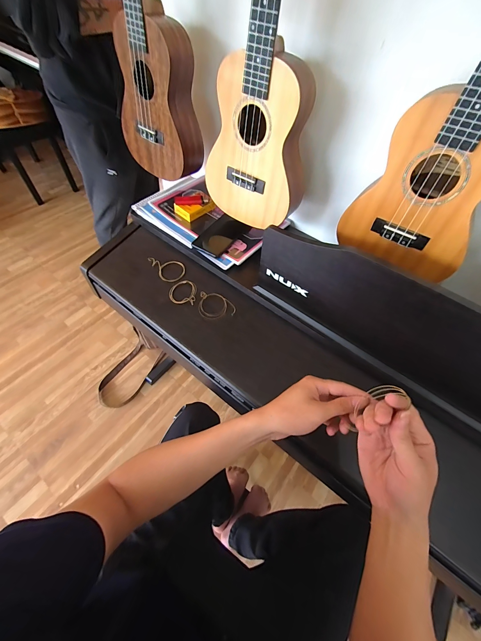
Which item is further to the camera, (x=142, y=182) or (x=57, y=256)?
(x=57, y=256)

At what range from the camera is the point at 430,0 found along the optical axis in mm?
351

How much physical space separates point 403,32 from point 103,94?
87.7cm

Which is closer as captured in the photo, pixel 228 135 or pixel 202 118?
pixel 228 135

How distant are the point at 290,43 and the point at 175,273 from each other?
18.53 inches

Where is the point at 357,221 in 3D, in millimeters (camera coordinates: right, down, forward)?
(210, -178, 479)

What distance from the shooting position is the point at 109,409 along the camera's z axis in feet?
3.818

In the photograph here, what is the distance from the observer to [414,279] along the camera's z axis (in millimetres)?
374

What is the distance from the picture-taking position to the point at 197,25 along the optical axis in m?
0.545

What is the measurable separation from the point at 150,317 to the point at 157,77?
467mm

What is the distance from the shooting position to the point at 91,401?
46.15 inches

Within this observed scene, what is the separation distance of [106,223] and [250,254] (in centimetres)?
95.1

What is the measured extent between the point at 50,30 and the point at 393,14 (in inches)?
31.56

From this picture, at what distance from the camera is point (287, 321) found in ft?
1.781

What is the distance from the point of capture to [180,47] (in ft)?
1.581

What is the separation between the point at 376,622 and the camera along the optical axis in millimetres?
282

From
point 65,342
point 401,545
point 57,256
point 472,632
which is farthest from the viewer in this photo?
point 57,256

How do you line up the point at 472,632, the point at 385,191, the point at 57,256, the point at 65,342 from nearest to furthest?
the point at 385,191
the point at 472,632
the point at 65,342
the point at 57,256

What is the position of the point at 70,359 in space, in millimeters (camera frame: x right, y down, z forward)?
(-834, 190, 1299)

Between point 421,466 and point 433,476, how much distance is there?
0.025m

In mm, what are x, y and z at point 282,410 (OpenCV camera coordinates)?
(54, 116, 343)

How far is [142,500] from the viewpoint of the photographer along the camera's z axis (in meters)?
0.338
